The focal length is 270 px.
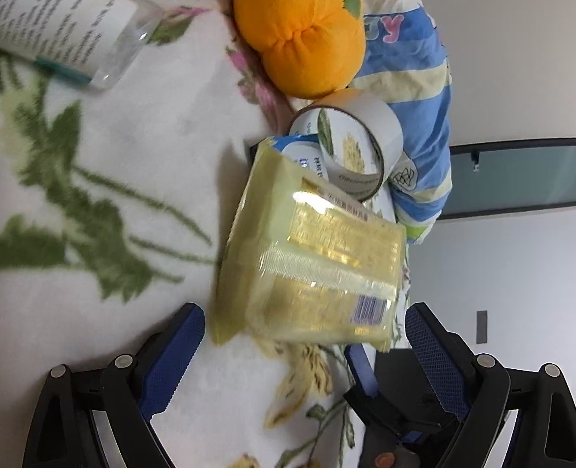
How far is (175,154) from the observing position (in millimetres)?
107

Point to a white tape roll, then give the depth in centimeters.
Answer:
(347, 142), 32.5 centimeters

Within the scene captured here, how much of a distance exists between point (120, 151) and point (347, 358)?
0.718 feet

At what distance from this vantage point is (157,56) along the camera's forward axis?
0.306 feet

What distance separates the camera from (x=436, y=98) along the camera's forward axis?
335mm

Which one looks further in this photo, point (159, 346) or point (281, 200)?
point (281, 200)

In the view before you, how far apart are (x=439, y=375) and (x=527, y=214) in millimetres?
2447

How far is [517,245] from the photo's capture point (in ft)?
5.101

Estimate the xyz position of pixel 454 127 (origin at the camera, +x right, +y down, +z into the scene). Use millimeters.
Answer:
(842, -547, 1085)

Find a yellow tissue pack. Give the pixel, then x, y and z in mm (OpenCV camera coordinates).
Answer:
[308, 263], at (10, 15, 133)

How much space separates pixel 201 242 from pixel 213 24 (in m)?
0.130

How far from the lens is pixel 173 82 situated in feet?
0.339

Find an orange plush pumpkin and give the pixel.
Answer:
[300,17]

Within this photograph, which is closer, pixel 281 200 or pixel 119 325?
pixel 119 325

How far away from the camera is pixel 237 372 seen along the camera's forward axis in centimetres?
12.4

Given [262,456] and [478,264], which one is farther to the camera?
[478,264]

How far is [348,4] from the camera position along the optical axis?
5.45 inches

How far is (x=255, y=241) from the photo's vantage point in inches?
4.67

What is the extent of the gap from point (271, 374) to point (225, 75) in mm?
182

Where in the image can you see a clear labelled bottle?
(53, 21)

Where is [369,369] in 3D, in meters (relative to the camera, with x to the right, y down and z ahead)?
(0.072, 0.123, 0.210)
